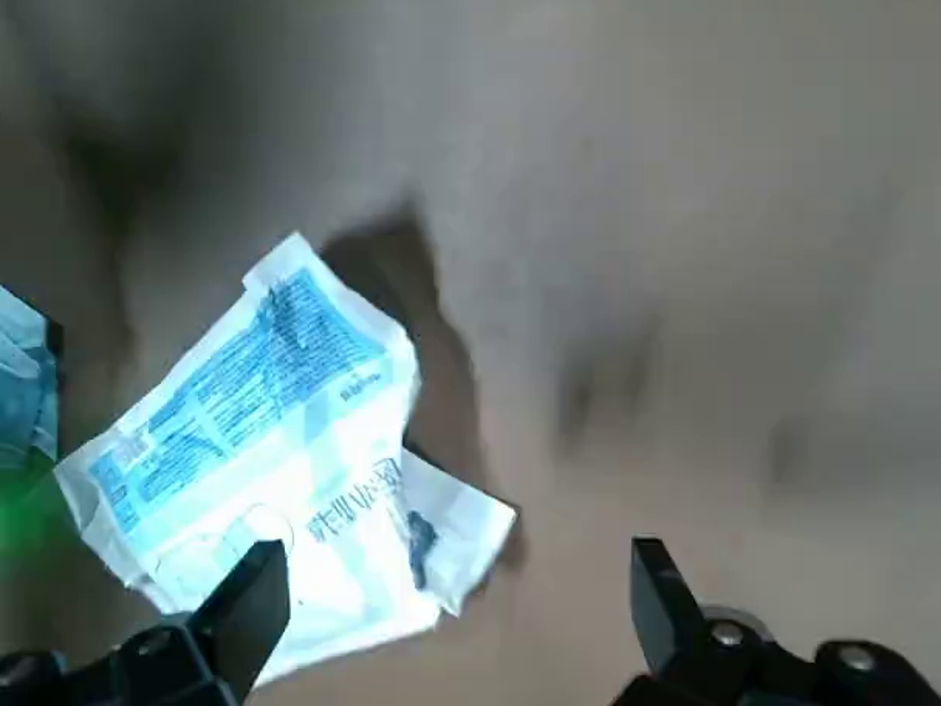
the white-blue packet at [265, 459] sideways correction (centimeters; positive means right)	-7.8
